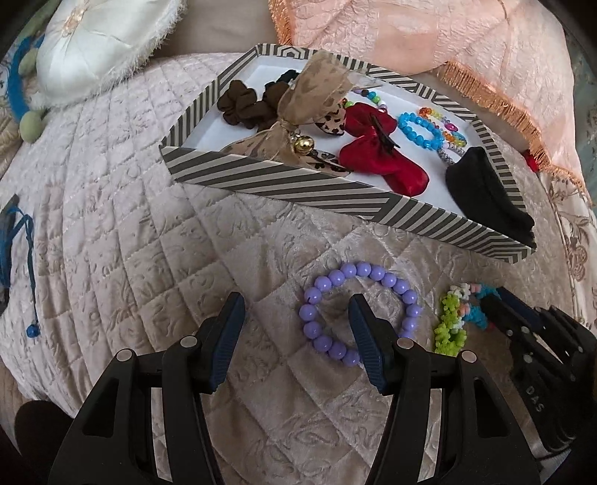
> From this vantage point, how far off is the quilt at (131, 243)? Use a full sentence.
The quilt at (131, 243) is at a depth of 5.0 inches.
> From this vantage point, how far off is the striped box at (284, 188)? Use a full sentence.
The striped box at (284, 188) is at a depth of 5.5 inches.
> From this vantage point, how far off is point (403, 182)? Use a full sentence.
Point (403, 182) is at a depth of 6.3 inches.
